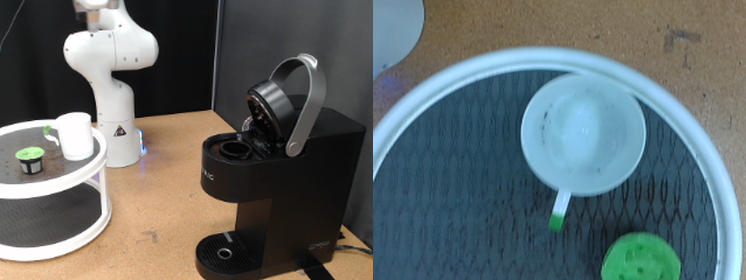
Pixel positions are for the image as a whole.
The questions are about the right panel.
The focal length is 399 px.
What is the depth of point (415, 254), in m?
0.308
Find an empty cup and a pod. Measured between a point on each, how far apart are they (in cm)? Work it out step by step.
Empty cup: at (584, 134), depth ≈ 30.1 cm
Pod: at (643, 258), depth ≈ 27.4 cm
Offset in the image plane ≈ 9.3 cm
Depth offset = 30.1 - 27.4 = 2.7 cm
Total distance = √(offset in the image plane² + depth offset²) = √(9.3² + 2.7²) = 9.7 cm
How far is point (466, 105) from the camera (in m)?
0.313
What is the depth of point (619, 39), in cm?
49.7
